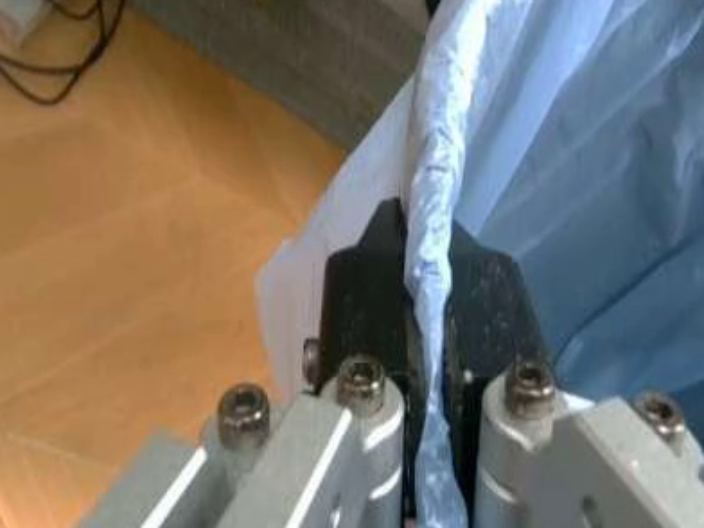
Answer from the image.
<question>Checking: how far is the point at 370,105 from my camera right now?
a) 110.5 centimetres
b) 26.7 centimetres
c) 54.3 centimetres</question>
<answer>a</answer>
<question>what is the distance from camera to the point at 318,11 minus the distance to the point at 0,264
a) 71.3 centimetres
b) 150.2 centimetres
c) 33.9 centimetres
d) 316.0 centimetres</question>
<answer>c</answer>
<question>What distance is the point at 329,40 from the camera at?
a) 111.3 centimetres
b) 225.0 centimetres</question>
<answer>a</answer>
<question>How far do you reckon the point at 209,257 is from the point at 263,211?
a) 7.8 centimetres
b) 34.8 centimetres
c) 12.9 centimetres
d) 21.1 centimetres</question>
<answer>c</answer>
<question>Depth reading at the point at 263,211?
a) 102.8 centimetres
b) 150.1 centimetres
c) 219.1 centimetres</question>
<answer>a</answer>
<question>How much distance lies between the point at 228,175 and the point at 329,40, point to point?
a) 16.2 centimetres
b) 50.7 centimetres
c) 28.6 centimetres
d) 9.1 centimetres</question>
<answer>c</answer>
